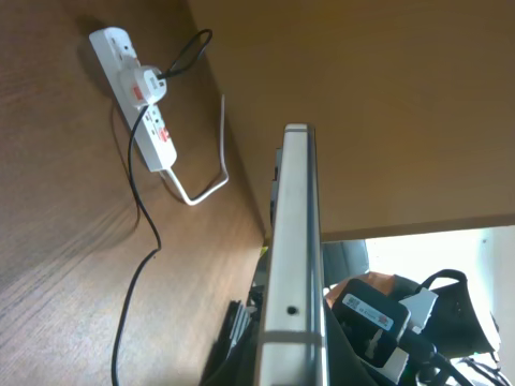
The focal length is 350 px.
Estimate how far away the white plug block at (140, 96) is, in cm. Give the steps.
True span ≈ 7.2 cm
Opposite edges: (119, 106), (166, 85)
Span in the image = √((166 - 119)² + (106 - 85)²) = 51 px
Depth = focal length × true span / span in the image = 350 × 7.2 / 51 = 49.4 cm
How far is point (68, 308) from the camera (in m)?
0.355
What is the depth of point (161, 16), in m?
0.658
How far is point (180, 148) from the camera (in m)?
0.644
